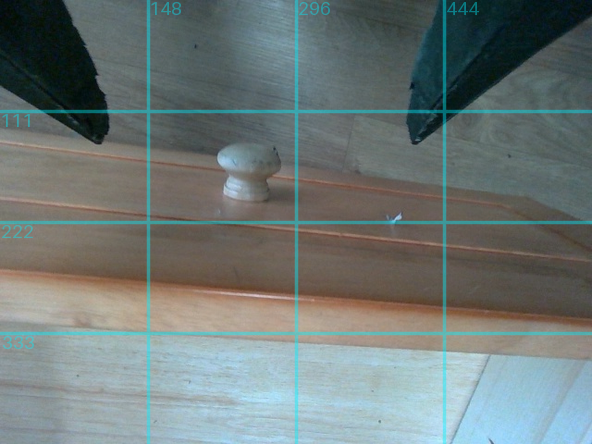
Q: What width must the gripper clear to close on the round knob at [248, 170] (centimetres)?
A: 1.9
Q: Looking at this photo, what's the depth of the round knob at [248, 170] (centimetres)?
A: 13.5
